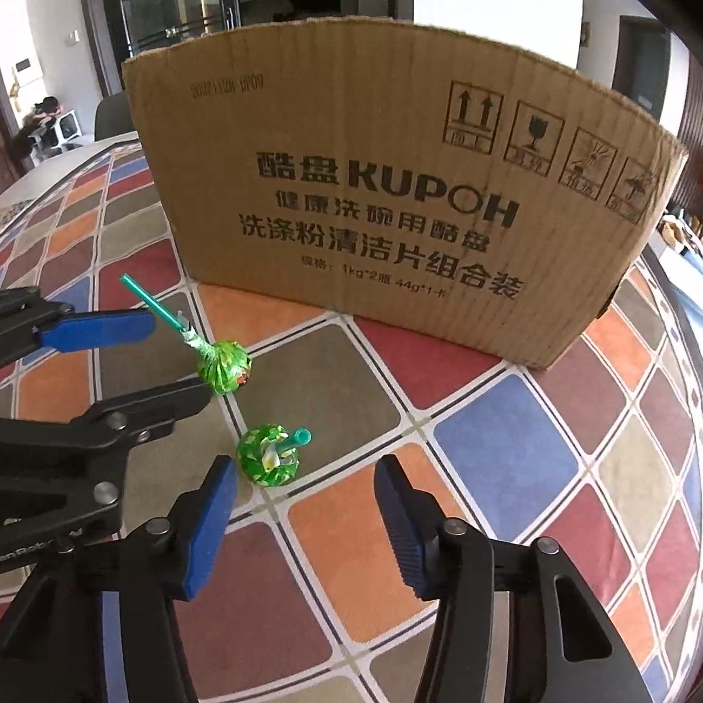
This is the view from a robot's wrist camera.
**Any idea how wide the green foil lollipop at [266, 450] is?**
The green foil lollipop at [266, 450]: about 24 millimetres.

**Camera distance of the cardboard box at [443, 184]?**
Its depth is about 97 millimetres.

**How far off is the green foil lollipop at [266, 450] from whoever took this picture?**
About 119 millimetres.

